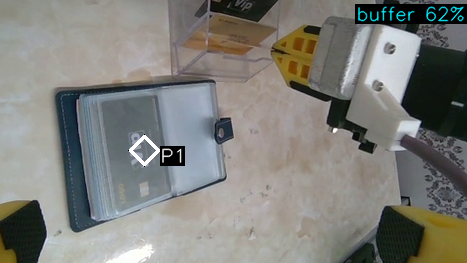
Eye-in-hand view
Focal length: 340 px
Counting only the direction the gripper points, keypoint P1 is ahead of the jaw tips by 6.5 inches.
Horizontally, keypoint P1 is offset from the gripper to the left.
